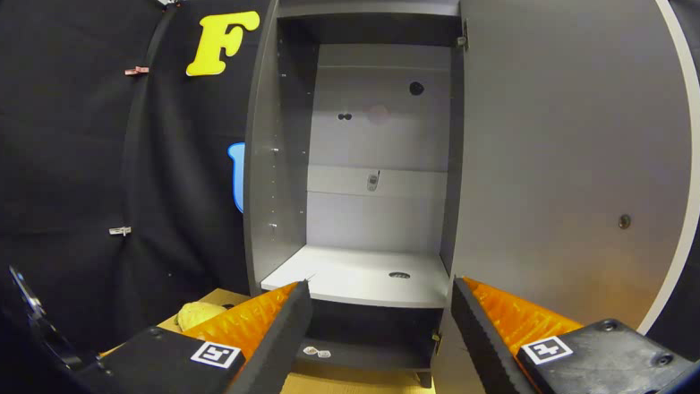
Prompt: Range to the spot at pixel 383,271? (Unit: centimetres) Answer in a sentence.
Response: The z-distance from the camera to the spot at pixel 383,271 is 69.2 cm.

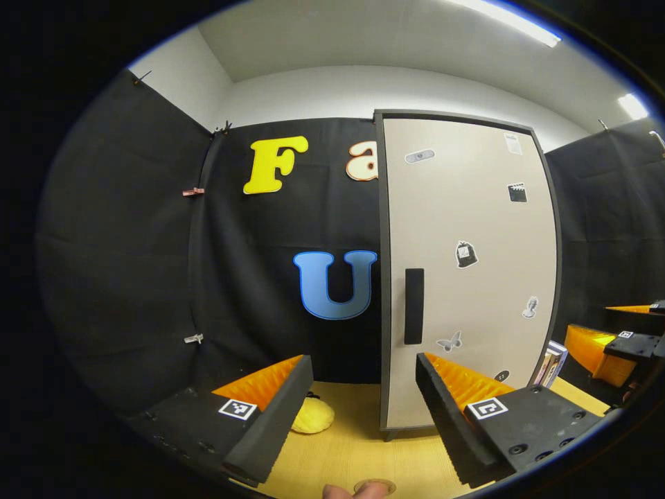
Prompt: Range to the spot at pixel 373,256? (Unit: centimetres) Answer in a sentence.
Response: The z-distance from the camera to the spot at pixel 373,256 is 82.7 cm.

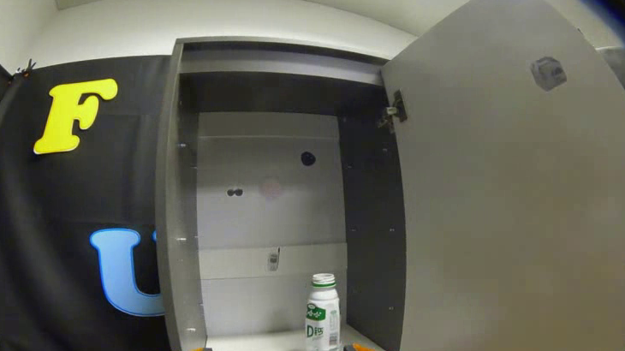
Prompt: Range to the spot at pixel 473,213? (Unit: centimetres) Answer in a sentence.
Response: The z-distance from the camera to the spot at pixel 473,213 is 29.4 cm.

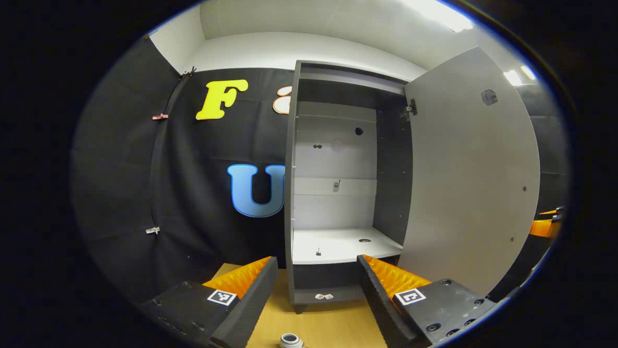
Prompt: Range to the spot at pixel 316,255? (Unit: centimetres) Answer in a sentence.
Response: The z-distance from the camera to the spot at pixel 316,255 is 41.5 cm.

